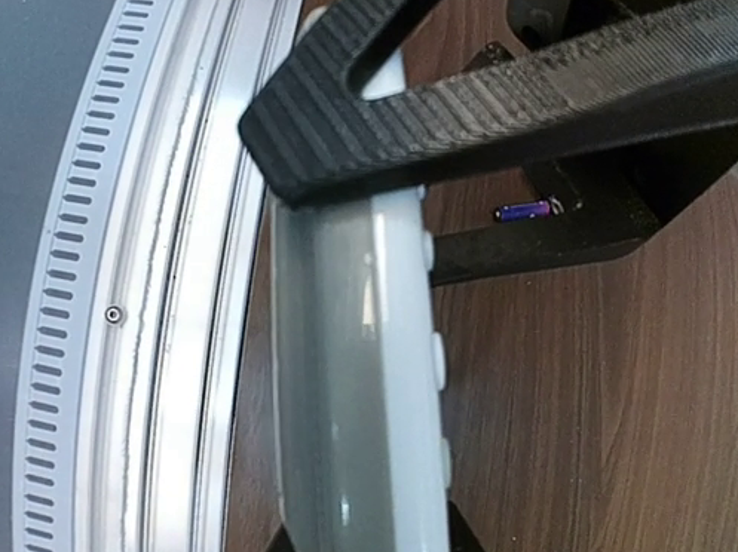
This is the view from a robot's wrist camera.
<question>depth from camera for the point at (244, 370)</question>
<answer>11 inches.</answer>
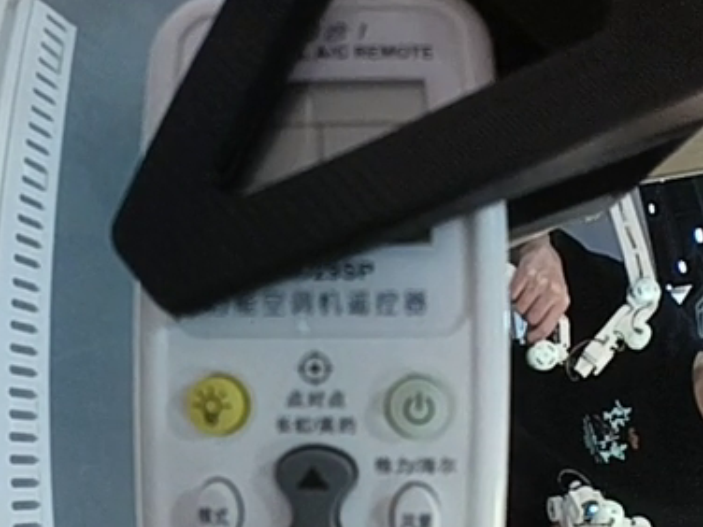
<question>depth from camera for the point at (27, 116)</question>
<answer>12 inches.</answer>
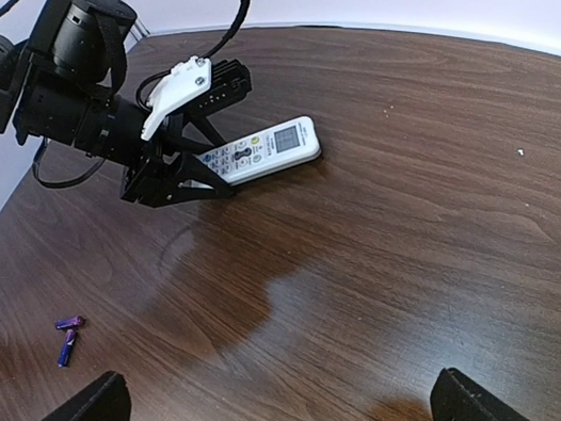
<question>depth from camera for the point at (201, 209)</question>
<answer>14 inches.</answer>
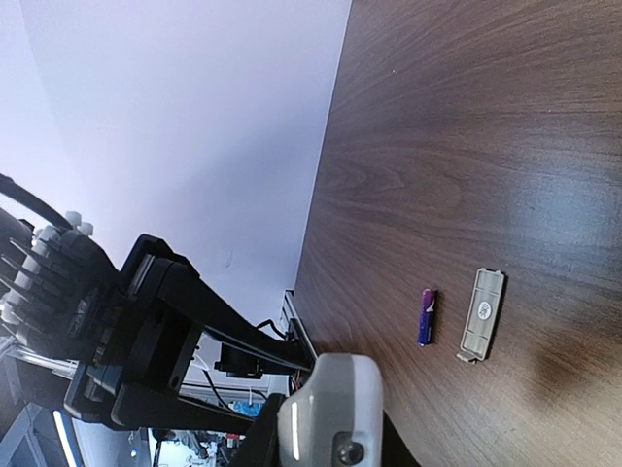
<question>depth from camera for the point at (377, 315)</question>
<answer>13 inches.</answer>
